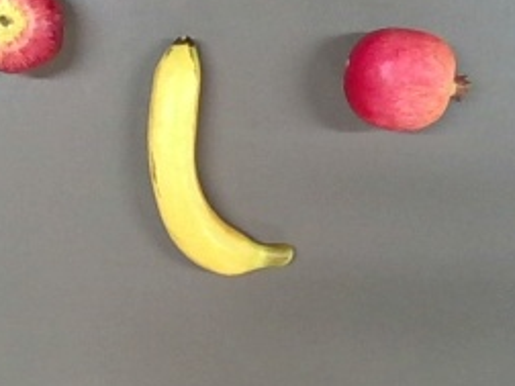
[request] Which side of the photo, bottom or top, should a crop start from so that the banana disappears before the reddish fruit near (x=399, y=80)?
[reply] Bottom.
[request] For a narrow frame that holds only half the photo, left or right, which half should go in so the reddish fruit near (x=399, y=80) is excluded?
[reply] Left.
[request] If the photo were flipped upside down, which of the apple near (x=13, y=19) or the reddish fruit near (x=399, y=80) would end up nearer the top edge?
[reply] The reddish fruit.
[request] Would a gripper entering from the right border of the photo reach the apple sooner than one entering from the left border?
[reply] No.
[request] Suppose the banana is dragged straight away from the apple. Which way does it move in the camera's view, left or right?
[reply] Right.
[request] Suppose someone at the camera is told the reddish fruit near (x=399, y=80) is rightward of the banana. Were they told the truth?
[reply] Yes.
